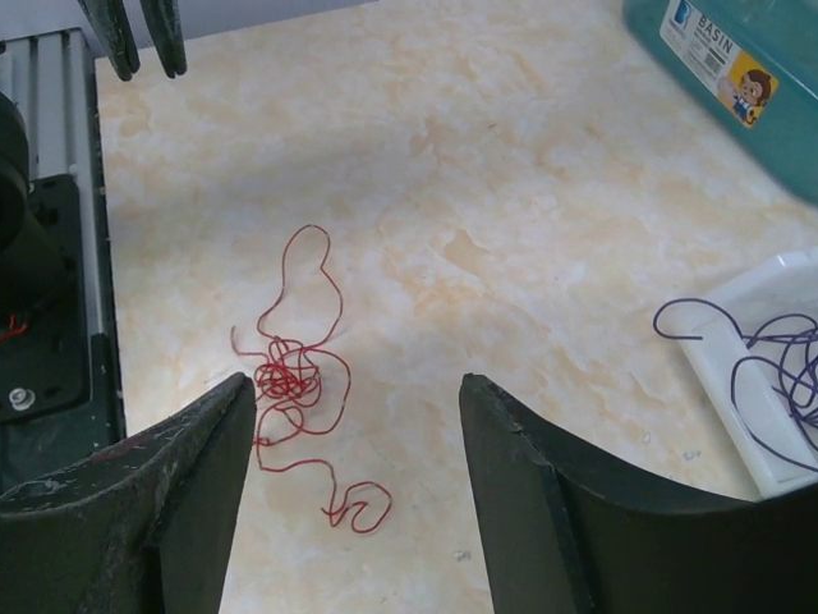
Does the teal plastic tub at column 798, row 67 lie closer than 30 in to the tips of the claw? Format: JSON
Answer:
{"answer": true}
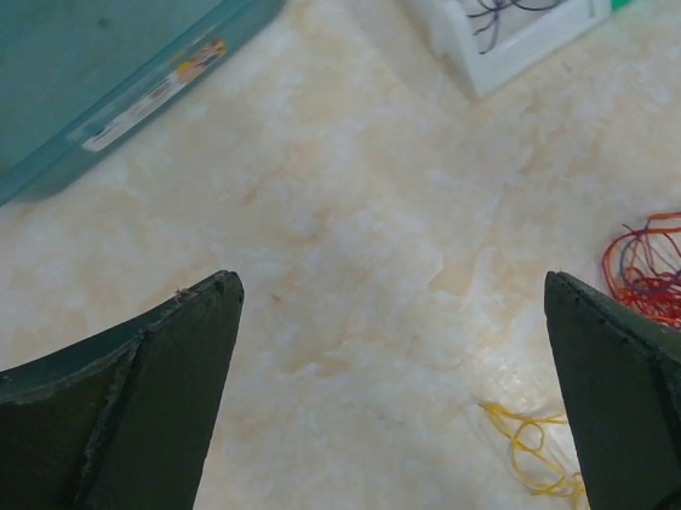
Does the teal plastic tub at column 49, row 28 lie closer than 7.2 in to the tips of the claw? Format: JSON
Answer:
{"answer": false}
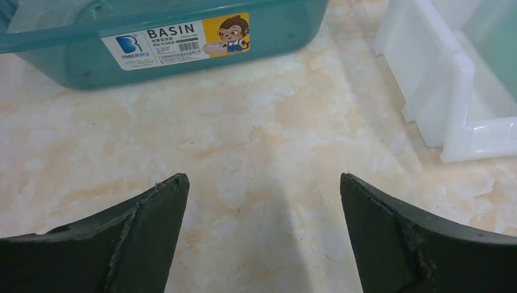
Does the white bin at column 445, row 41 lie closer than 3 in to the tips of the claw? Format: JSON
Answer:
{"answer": false}
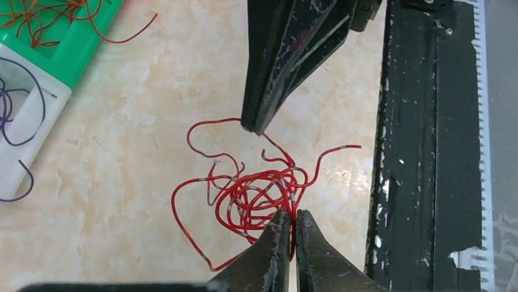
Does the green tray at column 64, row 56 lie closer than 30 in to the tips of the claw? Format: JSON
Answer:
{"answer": true}
